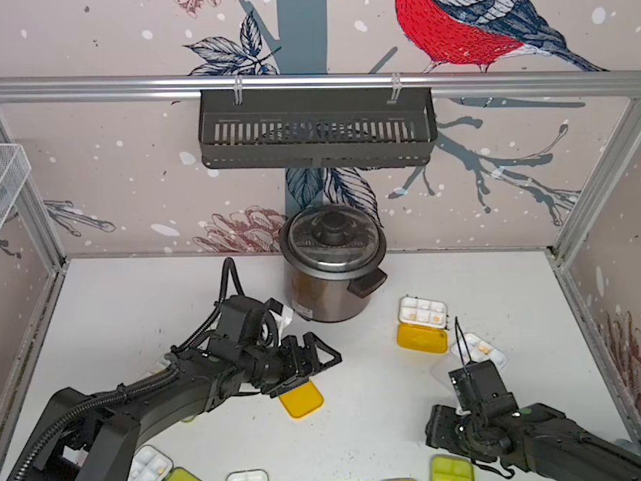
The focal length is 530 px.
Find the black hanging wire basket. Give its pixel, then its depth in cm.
(396, 127), 95.8 cm
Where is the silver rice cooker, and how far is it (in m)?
(331, 253), 0.983 m
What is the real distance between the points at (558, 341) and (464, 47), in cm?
59.9
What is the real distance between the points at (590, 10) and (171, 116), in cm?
74.4
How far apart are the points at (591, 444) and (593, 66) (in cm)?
72.0
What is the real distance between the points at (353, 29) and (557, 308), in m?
0.71
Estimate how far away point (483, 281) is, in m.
1.21
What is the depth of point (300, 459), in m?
0.93
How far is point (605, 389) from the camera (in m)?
1.01
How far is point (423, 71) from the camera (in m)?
0.96
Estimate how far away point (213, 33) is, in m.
0.91
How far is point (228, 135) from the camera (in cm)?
95.3
